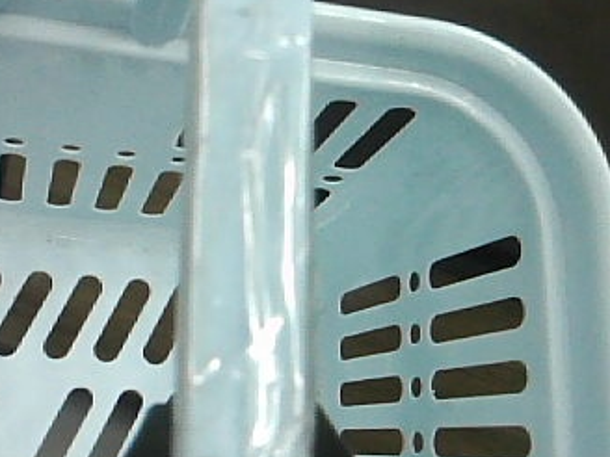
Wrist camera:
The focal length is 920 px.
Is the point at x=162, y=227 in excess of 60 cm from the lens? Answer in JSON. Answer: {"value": false}
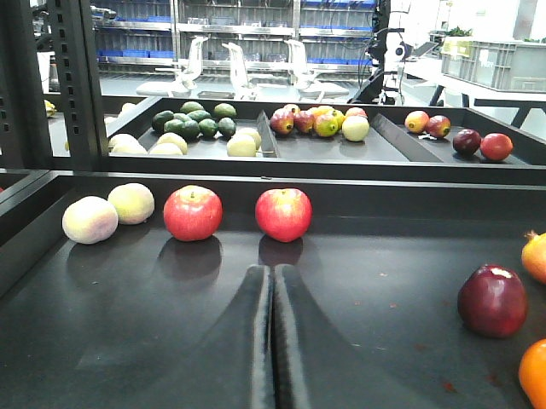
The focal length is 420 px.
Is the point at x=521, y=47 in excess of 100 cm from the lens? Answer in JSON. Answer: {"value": true}
